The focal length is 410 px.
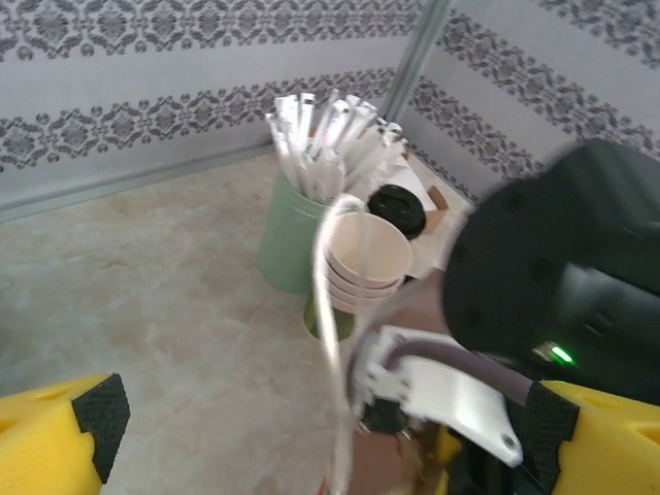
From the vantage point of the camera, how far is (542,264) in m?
0.104

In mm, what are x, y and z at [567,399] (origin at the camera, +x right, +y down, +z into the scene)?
(49, 30, 80)

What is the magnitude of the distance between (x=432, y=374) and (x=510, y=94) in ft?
2.311

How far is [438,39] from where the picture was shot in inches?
31.11

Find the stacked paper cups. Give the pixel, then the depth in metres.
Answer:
[364, 253], 0.437 metres

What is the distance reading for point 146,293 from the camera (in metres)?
0.472

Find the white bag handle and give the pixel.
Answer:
(321, 269)

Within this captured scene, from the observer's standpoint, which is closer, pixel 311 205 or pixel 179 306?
pixel 311 205

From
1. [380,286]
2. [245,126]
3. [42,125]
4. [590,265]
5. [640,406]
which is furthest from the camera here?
[245,126]

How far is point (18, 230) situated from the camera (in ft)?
1.569

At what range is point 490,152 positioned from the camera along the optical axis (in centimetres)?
79.2

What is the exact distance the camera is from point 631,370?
4.34 inches

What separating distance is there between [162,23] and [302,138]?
0.749 feet

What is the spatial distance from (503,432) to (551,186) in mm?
122

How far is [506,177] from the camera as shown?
2.576ft

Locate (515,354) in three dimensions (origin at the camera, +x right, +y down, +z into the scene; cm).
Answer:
(5.2, 2.8, 11.0)

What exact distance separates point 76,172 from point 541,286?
0.601 m

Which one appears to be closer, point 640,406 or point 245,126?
point 640,406

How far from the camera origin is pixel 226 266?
0.528m
